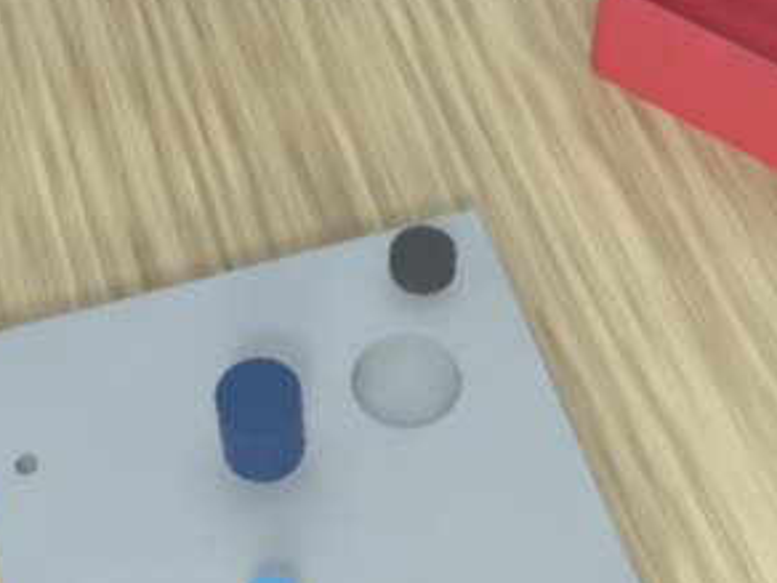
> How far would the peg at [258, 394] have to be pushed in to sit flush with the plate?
About 37 millimetres
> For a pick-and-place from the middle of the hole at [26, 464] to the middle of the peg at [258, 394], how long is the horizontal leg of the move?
About 88 millimetres
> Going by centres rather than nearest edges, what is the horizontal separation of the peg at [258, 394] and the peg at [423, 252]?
About 100 millimetres
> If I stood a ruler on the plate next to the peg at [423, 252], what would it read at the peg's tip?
About 10 millimetres
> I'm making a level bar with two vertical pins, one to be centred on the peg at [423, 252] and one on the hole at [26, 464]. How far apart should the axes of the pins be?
About 172 millimetres
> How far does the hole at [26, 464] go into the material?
About 7 millimetres
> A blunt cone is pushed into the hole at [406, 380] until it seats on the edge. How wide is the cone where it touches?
About 42 millimetres
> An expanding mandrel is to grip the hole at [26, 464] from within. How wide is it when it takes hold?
About 9 millimetres
